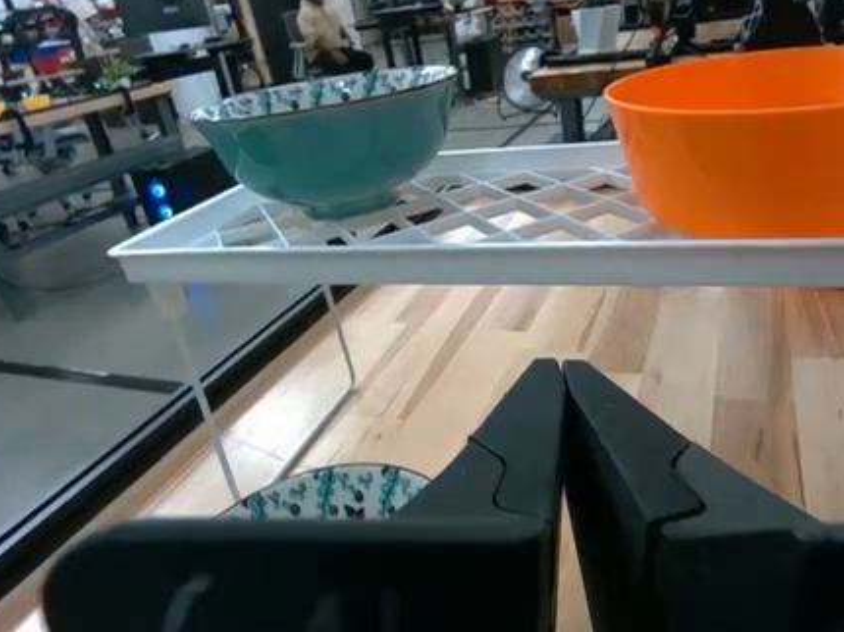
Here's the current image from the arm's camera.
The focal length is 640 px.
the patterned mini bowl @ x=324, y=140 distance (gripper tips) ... 0.186m.
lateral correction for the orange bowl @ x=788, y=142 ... 0.068m to the right.
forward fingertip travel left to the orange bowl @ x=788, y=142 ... 0.087m.
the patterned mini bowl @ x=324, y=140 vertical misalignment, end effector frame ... 0.023m up.
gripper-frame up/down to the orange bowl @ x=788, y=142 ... 0.032m up.
